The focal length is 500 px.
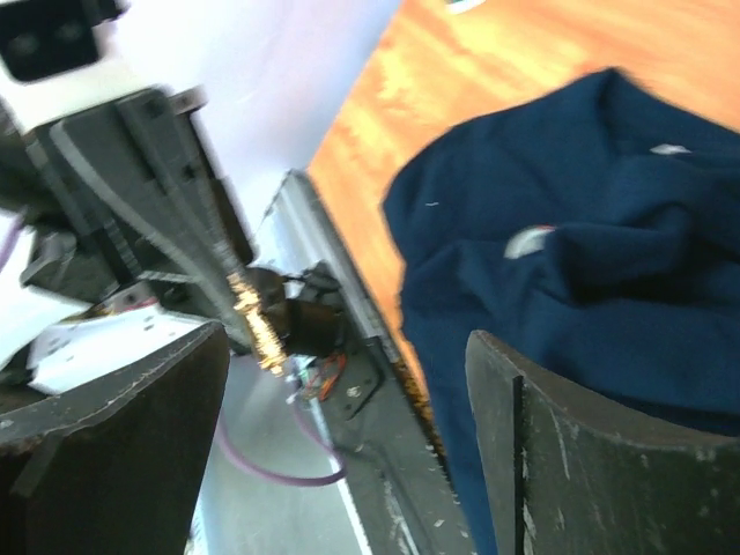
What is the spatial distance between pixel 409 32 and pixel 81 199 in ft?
1.58

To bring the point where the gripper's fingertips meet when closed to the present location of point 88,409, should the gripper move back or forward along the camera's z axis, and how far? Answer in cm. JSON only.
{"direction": "back", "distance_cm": 6.7}

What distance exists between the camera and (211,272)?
0.20 meters

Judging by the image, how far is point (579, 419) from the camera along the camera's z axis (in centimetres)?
7.6

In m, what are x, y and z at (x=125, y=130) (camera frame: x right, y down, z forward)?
(-0.107, -0.064, 0.214)

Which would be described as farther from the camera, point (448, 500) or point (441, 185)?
point (441, 185)

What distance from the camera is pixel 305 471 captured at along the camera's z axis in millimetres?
564

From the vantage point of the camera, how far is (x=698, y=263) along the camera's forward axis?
0.847ft

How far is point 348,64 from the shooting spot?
67.6cm

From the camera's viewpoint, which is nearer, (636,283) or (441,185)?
(636,283)

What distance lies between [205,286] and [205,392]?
8.5 centimetres

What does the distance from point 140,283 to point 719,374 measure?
0.28 m

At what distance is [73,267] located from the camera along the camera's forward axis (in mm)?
327

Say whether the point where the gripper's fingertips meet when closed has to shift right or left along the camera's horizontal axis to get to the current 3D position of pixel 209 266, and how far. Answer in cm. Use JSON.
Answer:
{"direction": "left", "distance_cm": 5.9}

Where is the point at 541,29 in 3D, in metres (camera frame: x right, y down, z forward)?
(0.149, -0.216, 0.429)

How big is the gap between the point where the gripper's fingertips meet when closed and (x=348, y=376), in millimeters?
393

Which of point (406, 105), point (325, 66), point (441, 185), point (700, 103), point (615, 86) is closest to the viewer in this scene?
point (700, 103)

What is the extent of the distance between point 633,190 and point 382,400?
312mm

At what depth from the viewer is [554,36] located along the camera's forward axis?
415mm

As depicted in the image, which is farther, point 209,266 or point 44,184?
point 44,184

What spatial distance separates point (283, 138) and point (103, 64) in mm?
508

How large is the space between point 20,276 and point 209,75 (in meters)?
0.38

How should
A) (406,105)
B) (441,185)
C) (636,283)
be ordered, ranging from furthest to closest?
(406,105) → (441,185) → (636,283)

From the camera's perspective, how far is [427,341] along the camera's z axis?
0.44 meters

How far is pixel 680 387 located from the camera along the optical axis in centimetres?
22.4

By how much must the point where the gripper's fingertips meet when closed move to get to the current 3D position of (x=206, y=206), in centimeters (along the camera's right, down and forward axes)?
(-6.5, -4.8, 6.8)

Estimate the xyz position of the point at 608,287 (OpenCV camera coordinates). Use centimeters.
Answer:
(12.2, 0.5, 25.4)
